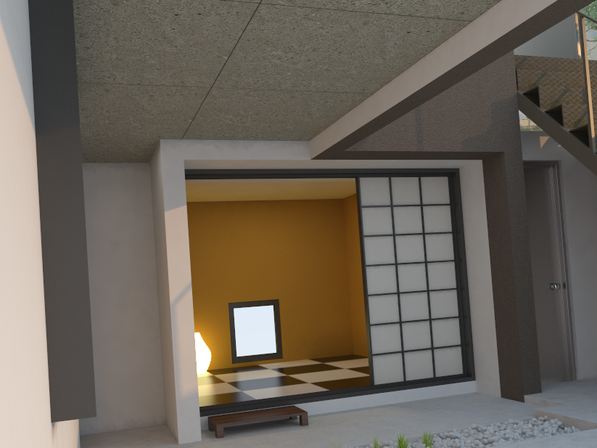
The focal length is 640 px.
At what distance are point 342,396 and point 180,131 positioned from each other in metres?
2.52

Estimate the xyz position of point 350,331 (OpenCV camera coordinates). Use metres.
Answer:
(0.69, 1.42, 8.36)

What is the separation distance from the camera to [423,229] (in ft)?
19.0

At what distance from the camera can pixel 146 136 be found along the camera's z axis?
457cm

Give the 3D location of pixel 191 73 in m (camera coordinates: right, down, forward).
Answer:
(-0.55, -0.77, 3.38)

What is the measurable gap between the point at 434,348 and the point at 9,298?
5195 millimetres

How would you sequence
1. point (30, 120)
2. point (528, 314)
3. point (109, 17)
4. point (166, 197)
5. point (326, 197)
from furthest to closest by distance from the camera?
point (326, 197) > point (528, 314) > point (166, 197) > point (109, 17) > point (30, 120)

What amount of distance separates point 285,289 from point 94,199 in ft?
11.1

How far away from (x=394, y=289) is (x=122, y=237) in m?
2.39

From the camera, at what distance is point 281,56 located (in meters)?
3.21

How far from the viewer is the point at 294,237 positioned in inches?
325

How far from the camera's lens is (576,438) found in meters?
3.63

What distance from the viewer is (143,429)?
5.08 m

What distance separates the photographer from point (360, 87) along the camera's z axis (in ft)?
12.4

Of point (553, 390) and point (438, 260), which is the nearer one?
point (553, 390)

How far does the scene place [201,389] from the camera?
20.2 feet

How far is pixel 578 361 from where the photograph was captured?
221 inches

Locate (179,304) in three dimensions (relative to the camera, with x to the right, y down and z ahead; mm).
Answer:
(-855, 580, 4596)

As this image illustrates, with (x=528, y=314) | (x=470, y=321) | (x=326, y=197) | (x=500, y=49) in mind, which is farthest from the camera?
(x=326, y=197)

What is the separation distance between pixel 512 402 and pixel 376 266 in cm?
159

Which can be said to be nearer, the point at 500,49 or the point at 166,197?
the point at 500,49

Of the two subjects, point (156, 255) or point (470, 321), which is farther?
point (470, 321)

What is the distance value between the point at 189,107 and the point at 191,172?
3.91ft
